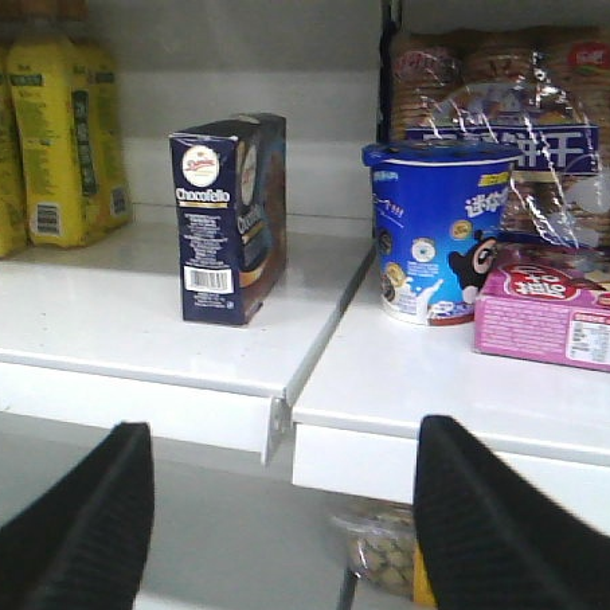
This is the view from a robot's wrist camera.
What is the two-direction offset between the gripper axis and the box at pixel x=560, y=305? right: 15.2 centimeters, down: 6.0 centimeters
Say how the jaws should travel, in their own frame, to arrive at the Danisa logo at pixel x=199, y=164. left: 4.7 centimeters, up: 0.6 centimeters, forward: 29.4 centimeters
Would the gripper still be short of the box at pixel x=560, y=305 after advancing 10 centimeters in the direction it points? yes
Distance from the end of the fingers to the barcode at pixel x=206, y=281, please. about 30.3 centimeters
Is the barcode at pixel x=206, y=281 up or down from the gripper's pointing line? down
